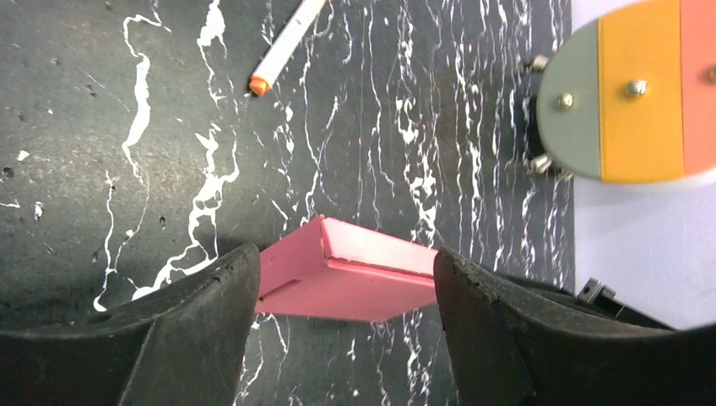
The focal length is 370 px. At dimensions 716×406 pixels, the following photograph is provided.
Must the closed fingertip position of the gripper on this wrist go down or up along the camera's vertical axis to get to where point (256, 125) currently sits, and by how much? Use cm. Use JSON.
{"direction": "up", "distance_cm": 6.9}

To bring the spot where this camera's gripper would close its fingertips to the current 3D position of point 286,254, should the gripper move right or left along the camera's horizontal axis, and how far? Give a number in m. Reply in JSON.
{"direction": "left", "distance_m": 0.031}

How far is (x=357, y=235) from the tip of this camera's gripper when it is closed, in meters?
0.036

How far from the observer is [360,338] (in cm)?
29.1

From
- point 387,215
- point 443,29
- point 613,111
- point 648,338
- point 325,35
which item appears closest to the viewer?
point 648,338

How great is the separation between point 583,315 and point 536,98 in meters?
0.590

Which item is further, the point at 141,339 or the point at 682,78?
the point at 682,78

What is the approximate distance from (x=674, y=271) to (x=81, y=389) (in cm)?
82.3

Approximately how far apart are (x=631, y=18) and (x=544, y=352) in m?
0.561

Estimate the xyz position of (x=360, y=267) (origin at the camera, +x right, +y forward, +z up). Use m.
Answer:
(0.004, 0.181, -0.030)

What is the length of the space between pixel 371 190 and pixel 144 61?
0.181m

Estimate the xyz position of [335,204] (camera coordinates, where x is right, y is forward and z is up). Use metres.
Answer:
(-0.012, 0.277, 0.002)

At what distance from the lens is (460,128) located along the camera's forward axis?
0.408m

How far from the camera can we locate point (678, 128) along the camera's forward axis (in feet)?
1.363

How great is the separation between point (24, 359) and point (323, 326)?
0.761 ft

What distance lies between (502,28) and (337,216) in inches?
15.67

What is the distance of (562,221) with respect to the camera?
654 millimetres

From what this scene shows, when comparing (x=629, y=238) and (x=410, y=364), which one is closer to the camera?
(x=410, y=364)

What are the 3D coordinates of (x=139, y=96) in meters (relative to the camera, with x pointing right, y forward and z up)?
(-0.108, 0.185, 0.056)

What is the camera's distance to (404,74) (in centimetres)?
34.1

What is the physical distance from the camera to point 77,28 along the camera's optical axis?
16.8 cm

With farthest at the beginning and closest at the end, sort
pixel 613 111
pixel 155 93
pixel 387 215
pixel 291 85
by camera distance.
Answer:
pixel 613 111
pixel 387 215
pixel 291 85
pixel 155 93

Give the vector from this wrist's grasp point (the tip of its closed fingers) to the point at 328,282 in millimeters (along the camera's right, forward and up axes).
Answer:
(-10, 37, -21)

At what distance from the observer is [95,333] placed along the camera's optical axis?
0.185 feet

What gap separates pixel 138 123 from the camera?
0.606ft

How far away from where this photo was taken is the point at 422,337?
1.149 feet

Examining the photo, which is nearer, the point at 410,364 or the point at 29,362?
the point at 29,362
